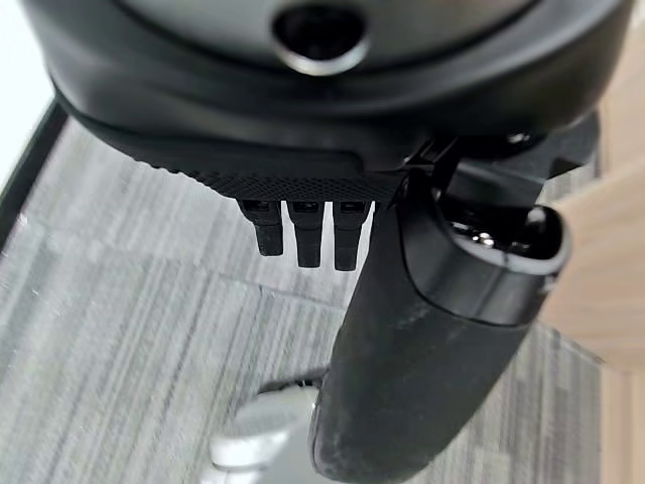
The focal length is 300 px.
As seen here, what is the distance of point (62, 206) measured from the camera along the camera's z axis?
56.9 centimetres

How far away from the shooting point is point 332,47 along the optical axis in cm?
4.5

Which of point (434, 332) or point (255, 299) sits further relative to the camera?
point (255, 299)

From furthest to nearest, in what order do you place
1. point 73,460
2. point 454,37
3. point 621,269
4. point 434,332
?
point 73,460 → point 621,269 → point 434,332 → point 454,37

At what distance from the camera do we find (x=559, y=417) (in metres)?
0.637

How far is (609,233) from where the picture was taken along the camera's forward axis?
360 millimetres

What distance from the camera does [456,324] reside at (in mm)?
62

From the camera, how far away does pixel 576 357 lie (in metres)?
0.672

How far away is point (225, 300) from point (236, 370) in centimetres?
12.8

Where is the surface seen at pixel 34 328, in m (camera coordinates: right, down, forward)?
(-0.522, 0.131, 0.523)

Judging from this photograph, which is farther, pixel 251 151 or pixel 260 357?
pixel 260 357

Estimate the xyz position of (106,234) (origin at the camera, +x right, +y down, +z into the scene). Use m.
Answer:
(-0.432, -0.033, 0.574)

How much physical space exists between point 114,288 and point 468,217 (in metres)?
0.659

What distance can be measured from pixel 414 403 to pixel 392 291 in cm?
3.1

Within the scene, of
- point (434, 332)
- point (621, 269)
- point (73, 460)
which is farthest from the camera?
point (73, 460)

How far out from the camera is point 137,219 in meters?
0.587

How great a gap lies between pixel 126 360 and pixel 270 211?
0.570m

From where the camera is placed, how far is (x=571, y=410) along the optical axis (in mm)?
644

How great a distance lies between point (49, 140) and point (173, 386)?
18.93 inches

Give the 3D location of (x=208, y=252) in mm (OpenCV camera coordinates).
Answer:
(-250, 1, 594)

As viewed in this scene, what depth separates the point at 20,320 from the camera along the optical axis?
52.2 cm

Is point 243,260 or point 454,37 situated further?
point 243,260

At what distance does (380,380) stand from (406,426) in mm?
15
